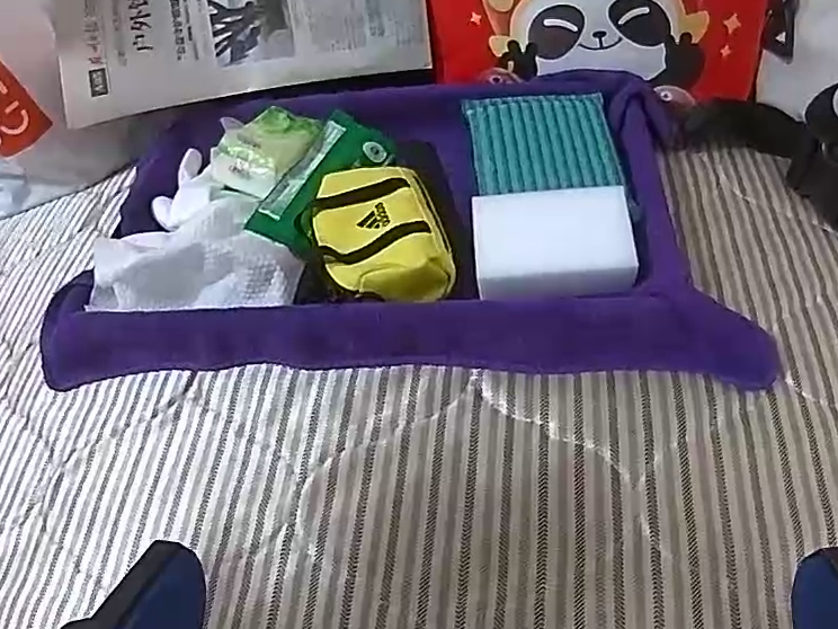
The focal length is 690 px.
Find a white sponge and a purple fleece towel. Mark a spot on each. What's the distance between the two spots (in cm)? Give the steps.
White sponge: pixel (556, 241), depth ≈ 34.2 cm
Purple fleece towel: pixel (657, 328), depth ≈ 31.7 cm
Difference across the image ≈ 6.3 cm
Depth difference = 34.2 − 31.7 = 2.5 cm
Straight-line distance = √(difference across the image² + depth difference²) = √(6.3² + 2.5²) = 6.8 cm
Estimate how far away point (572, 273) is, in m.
0.34
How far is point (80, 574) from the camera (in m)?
0.28
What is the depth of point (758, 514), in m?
0.28
